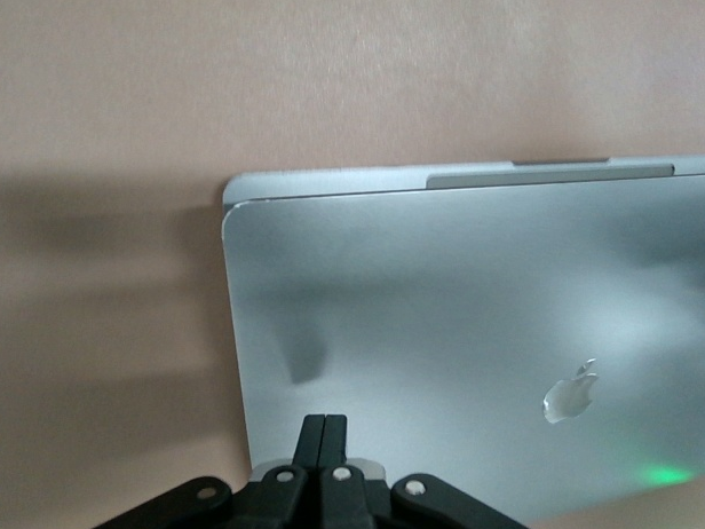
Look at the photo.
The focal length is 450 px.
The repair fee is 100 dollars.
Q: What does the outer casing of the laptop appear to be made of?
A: It appears to be made of smooth, brushed metal, likely aluminum.
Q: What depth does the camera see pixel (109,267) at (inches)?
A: Pixel (109,267) sits about 6.5in away.
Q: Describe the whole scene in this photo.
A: A silver laptop with a shiny apple-shaped logo sits on a plain tan surface. A black gripper with visible screws reaches in from the bottom edge, and a green glow shows on the laptop near the lower right. Soft shadows fall on the surface to the left.
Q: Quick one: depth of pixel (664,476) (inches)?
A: About 11.7in from the camera.
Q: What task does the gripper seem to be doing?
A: Reaching toward or handling a laptop
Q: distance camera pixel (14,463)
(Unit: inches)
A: That's 6.9in.
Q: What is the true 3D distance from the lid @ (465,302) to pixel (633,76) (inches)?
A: Around 5.1in.
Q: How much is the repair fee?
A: The repair fee is 100 dollars.
